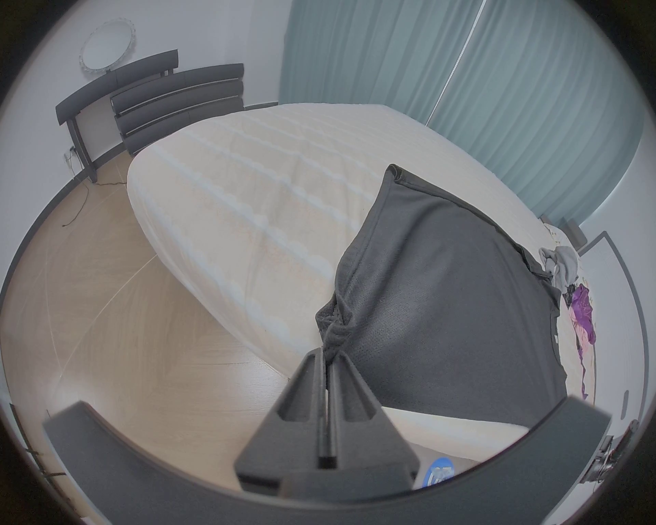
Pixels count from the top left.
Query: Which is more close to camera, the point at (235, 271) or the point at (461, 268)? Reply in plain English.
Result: In the depth comparison of the point at (235, 271) and the point at (461, 268), the closer one is the point at (235, 271).
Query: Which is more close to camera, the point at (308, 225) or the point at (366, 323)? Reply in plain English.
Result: In the depth comparison of the point at (308, 225) and the point at (366, 323), the closer one is the point at (366, 323).
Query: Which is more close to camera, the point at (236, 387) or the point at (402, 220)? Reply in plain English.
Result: In the depth comparison of the point at (236, 387) and the point at (402, 220), the closer one is the point at (402, 220).
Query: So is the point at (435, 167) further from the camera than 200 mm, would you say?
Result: yes
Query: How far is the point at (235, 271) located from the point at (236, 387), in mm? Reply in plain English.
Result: The Euclidean distance from the point at (235, 271) to the point at (236, 387) measures 469 mm.
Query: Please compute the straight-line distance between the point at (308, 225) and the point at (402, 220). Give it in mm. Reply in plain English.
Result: Measured point to point, the point at (308, 225) and the point at (402, 220) are 128 mm apart.
